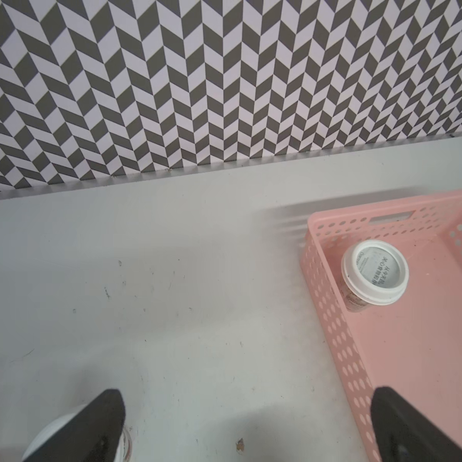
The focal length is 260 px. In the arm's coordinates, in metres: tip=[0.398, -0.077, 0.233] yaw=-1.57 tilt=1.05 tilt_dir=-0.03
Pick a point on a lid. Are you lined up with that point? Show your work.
Lid: at (372, 263)
Going straight down, the gripper lands at: (221, 415)
Offset right in the image ≈ 0.168 m
Offset up in the image ≈ 0.137 m
Image right, in the arm's axes = (cos(yaw), sin(yaw)) = (cos(-1.57), sin(-1.57)) = (0.001, -1.000)
Image up, in the arm's axes = (-sin(yaw), cos(yaw)) = (1.000, 0.001)
Move = offset right * image right + offset up * image up = 0.168 * (0.001, -1.000) + 0.137 * (1.000, 0.001) = (0.137, -0.168) m
Target = tip + move = (0.398, -0.077) + (0.137, -0.168) = (0.535, -0.245) m
Length of the move = sqrt(0.137^2 + (-0.168)^2) = 0.217 m
Lined up (within 0.02 m)? 0.217 >= 0.02, so no
